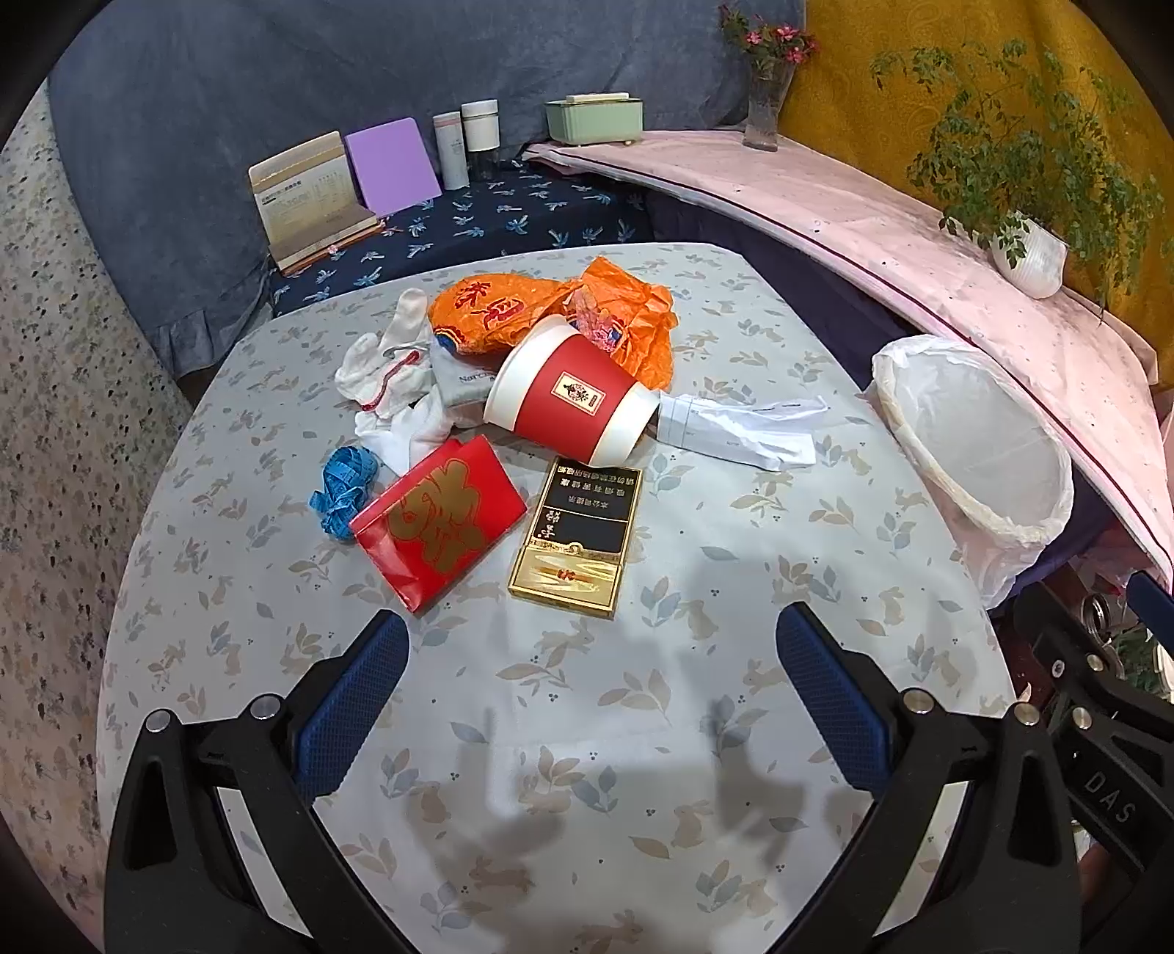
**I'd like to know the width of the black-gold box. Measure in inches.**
Around 2.2 inches, I'd say.

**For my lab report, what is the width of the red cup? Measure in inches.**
roughly 3.4 inches

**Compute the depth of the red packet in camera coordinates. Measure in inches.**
Roughly 9.2 inches.

